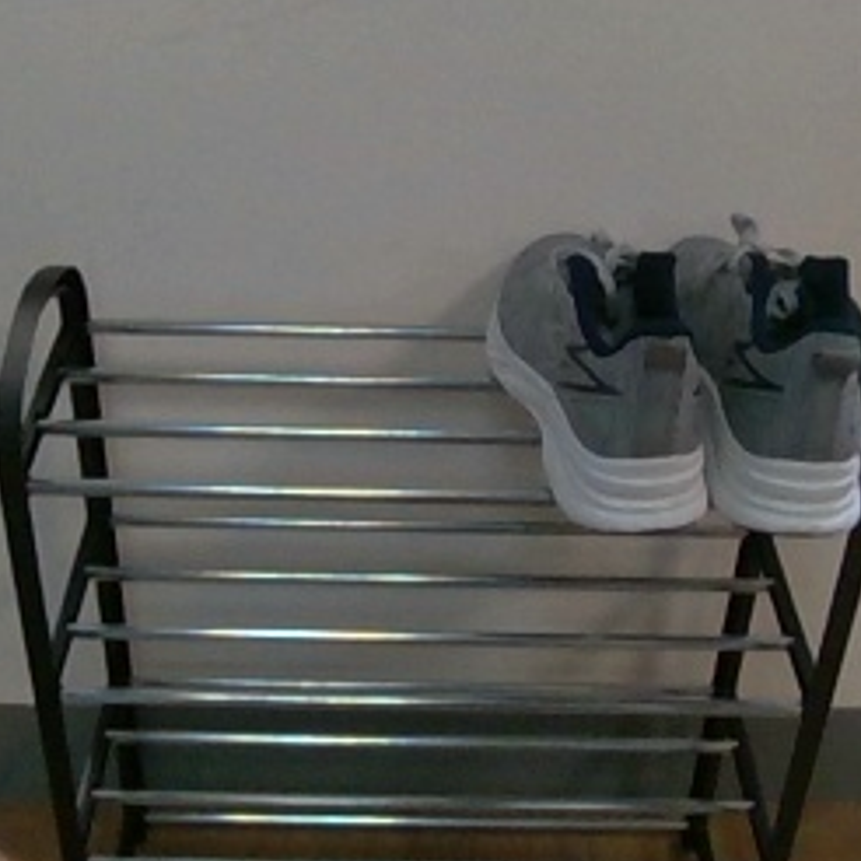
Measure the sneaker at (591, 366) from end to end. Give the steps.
True size ≈ 15.2 cm
Endpoints: (581, 240), (606, 530)
Apparent size = √((606 − 581)² + (530 − 240)²) = 291 px
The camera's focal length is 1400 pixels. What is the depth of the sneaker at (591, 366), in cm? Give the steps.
Distance from the camera = focal length × true size ÷ apparent size = 1400 × 15.2 ÷ 291 = 73.1 cm
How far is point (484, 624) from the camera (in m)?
1.001
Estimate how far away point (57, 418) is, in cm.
86.1
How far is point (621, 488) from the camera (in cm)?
70.4
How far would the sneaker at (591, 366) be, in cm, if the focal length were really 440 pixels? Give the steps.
Distance from the camera = focal length × true size ÷ apparent size = 440 × 15.2 ÷ 291 = 23.0 cm
